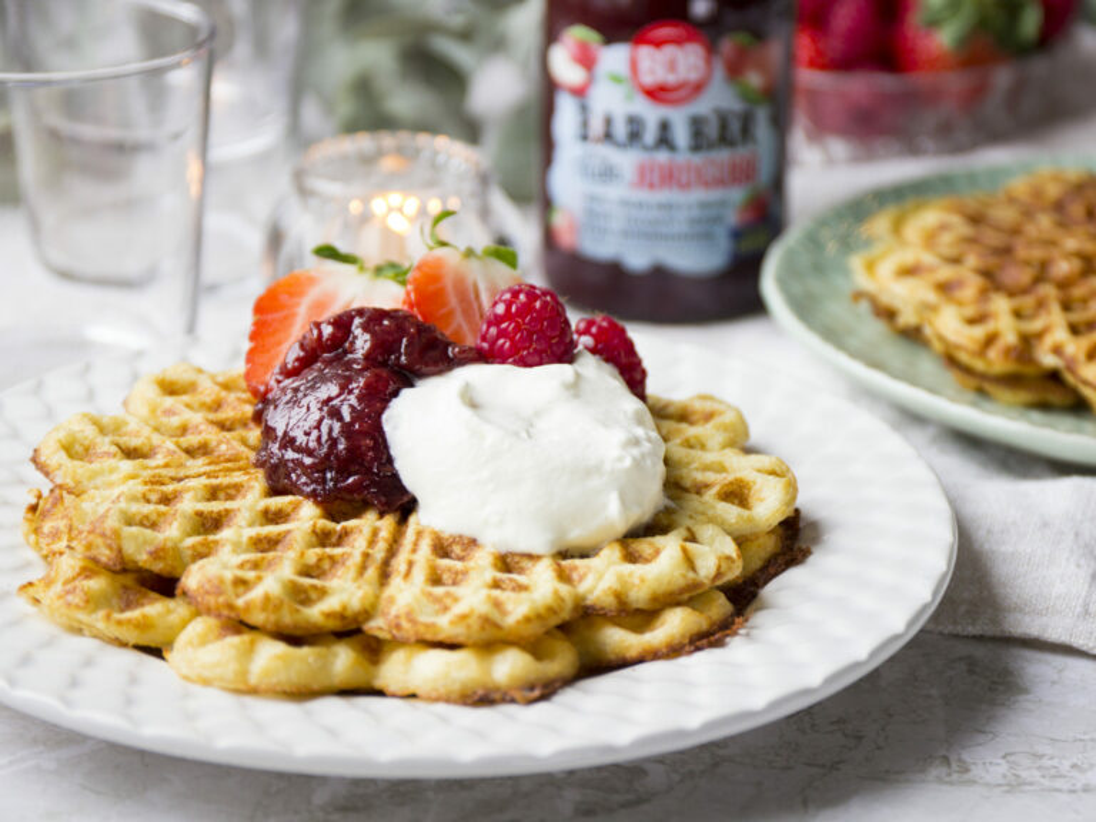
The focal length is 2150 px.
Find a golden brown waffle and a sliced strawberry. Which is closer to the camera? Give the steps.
Golden brown waffle: pixel (367, 555), depth ≈ 43.9 cm
Sliced strawberry: pixel (304, 310), depth ≈ 49.9 cm
Comparison: 43.9 < 49.9
Answer: golden brown waffle
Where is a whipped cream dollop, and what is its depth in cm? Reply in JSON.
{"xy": [530, 454], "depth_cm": 44.6}
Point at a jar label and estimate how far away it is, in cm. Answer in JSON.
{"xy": [662, 149], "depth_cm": 62.9}
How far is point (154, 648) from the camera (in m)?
0.432
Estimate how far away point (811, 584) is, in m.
0.449
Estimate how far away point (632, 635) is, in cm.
42.6
